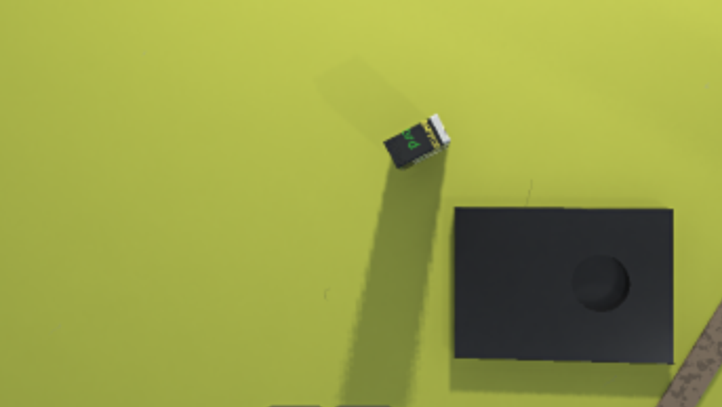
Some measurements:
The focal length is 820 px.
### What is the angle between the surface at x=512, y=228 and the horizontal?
approximately 0 degrees

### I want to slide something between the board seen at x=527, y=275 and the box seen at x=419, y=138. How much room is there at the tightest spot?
approximately 3.0 cm

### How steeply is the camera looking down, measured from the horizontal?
approximately 84 degrees

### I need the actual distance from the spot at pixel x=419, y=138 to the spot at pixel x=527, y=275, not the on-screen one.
approximately 11.3 cm

